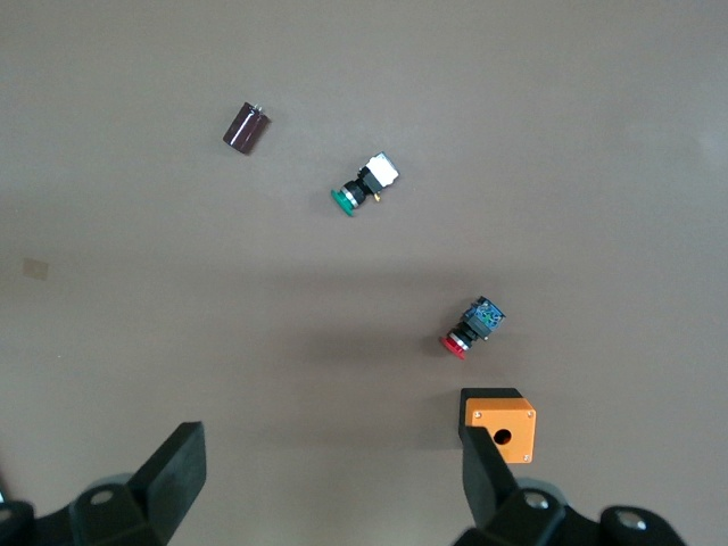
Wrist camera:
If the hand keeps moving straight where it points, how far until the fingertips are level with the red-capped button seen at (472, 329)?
The red-capped button seen at (472, 329): 37.9 cm.
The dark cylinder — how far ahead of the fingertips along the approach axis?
Something like 35.8 cm.
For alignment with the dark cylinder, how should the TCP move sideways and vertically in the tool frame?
About 12.2 cm to the left and 18.7 cm up.
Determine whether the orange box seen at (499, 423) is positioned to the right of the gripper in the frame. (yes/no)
yes
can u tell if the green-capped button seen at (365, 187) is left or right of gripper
The green-capped button seen at (365, 187)? right.
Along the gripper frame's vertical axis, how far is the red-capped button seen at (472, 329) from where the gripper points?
The TCP, moving up or down in the end effector's frame to center on the red-capped button seen at (472, 329), needs to go 5.2 cm down.
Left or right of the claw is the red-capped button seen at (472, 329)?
Right, I think.
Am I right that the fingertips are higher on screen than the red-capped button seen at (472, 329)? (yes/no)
No.
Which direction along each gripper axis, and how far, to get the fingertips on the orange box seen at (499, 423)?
In the end effector's frame, the offset from the fingertips to the orange box seen at (499, 423) is 17.4 cm to the right, 16.1 cm down and 34.6 cm forward.
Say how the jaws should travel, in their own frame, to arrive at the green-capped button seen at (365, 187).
In the gripper's frame, the offset from the fingertips to the green-capped button seen at (365, 187) is 1.3 cm to the right, 12.0 cm up and 36.6 cm forward.
